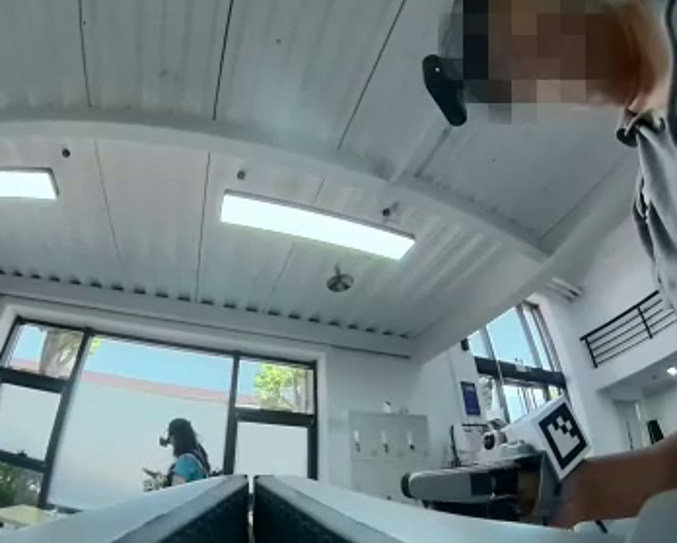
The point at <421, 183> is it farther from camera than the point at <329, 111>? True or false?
True.

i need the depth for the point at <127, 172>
1.56 m.

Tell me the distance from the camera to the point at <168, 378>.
2.50 m.

